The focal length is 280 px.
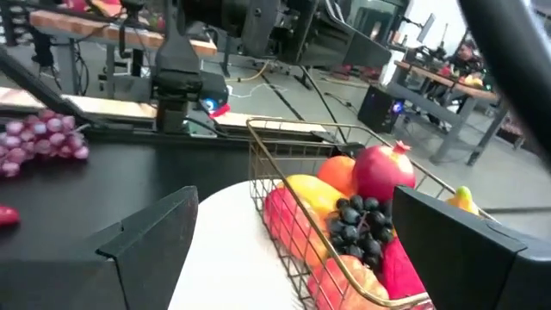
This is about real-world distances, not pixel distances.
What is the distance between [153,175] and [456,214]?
1.378 feet

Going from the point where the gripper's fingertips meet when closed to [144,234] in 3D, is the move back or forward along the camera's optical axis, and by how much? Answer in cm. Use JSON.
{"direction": "back", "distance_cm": 4.0}

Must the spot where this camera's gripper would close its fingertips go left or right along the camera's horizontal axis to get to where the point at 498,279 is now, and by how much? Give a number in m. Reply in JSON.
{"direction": "right", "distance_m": 0.039}

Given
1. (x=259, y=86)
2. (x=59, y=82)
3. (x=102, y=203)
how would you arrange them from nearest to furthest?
(x=102, y=203) < (x=59, y=82) < (x=259, y=86)

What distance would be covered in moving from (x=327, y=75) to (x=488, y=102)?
9.171ft

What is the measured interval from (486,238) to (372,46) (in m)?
0.197

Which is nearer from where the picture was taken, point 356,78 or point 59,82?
point 59,82

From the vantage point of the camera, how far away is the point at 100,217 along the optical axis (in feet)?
1.099

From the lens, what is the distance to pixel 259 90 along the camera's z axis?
12.166 ft

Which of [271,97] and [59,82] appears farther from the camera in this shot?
[271,97]

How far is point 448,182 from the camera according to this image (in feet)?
8.367

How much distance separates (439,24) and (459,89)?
1.413 m

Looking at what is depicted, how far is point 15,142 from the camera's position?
361mm

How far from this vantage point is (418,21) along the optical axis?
3752 millimetres

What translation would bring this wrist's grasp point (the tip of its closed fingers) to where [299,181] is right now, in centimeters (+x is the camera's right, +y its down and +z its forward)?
(2.6, 2.4, 30.0)

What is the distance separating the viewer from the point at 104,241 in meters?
0.065

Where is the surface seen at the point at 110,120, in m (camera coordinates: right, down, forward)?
(-0.296, -0.058, 0.503)

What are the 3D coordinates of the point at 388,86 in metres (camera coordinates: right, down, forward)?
(1.396, -0.801, 3.392)

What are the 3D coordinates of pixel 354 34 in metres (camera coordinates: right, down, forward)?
(0.065, -0.095, 0.225)

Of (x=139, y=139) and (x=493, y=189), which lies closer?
(x=139, y=139)

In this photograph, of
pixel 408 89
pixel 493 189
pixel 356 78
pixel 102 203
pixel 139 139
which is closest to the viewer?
pixel 102 203

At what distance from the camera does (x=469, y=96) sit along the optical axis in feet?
8.657

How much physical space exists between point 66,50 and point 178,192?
1.549 m

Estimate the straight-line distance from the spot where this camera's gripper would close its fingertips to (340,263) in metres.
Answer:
0.110

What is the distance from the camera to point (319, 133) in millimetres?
669

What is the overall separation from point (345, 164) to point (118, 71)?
2.301 meters

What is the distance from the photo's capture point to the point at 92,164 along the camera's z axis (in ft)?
1.363
